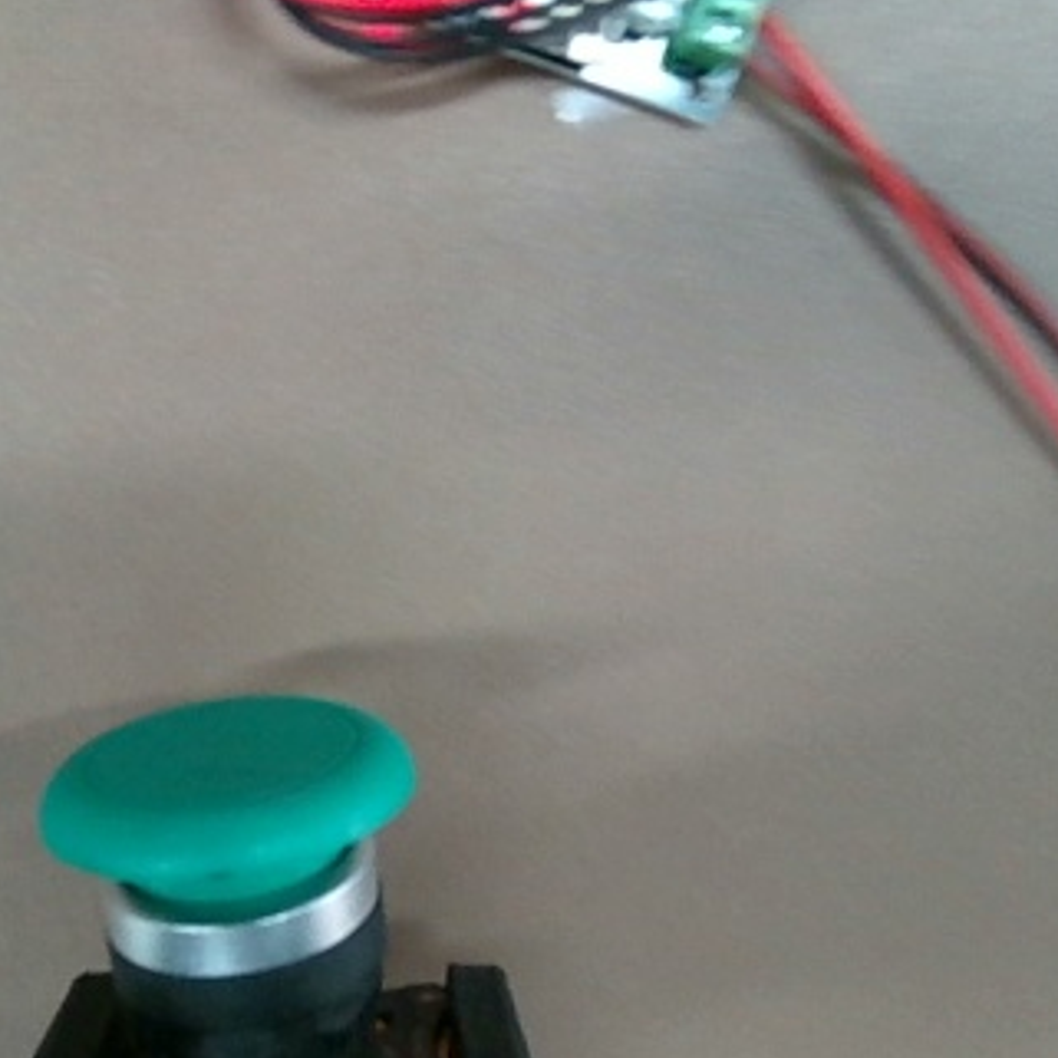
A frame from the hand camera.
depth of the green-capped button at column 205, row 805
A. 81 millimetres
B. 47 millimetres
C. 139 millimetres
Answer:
C
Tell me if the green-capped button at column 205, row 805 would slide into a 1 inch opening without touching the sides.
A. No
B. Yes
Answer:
A
